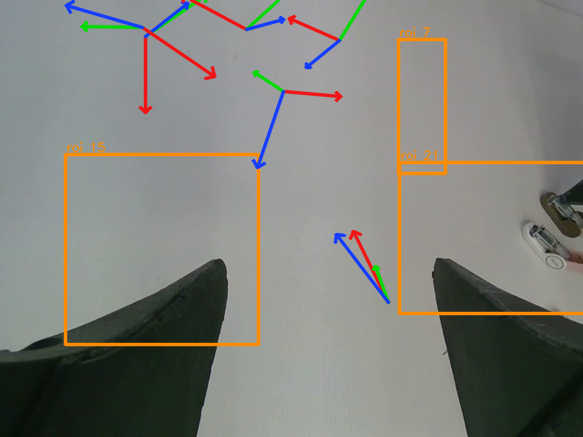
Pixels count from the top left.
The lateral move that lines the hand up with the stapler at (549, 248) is 264 millimetres right.
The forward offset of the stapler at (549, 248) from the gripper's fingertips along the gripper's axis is 195 millimetres.
